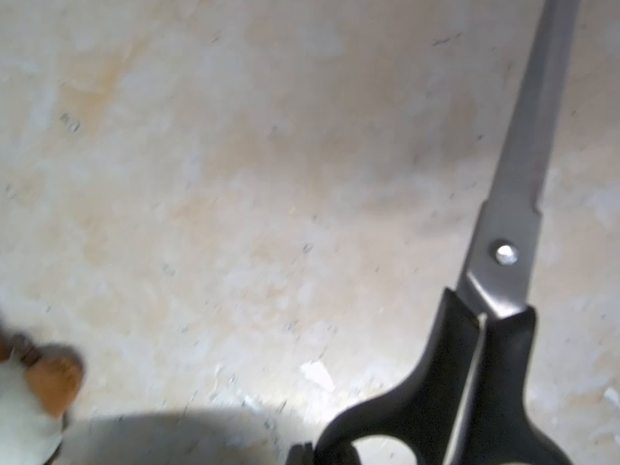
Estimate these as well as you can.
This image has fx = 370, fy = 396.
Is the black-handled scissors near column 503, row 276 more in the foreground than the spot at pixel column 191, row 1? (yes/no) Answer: Yes.
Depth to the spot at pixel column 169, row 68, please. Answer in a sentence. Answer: Looking through the camera, the spot at pixel column 169, row 68 is about 18.5 cm away.
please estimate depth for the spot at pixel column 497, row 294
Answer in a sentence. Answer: The camera is separated from the spot at pixel column 497, row 294 by 8.5 cm.
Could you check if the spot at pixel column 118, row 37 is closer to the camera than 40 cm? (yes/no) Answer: Yes.
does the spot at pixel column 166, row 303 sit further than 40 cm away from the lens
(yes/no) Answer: No.
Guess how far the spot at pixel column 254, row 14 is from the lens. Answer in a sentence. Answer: The depth of the spot at pixel column 254, row 14 is 17.6 cm.
